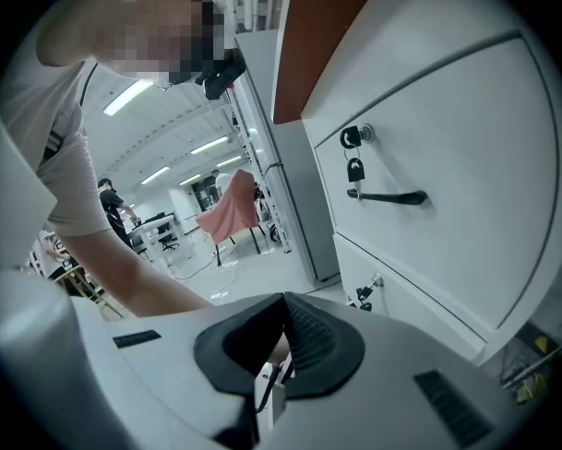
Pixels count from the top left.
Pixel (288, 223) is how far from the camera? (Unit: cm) about 70.5 centimetres
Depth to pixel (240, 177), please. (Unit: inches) about 51.6 inches
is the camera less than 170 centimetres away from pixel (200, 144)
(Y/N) N
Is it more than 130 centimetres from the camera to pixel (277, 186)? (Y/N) N
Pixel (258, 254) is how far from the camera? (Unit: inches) about 59.0 inches
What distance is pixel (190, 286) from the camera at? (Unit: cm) about 126.8 centimetres
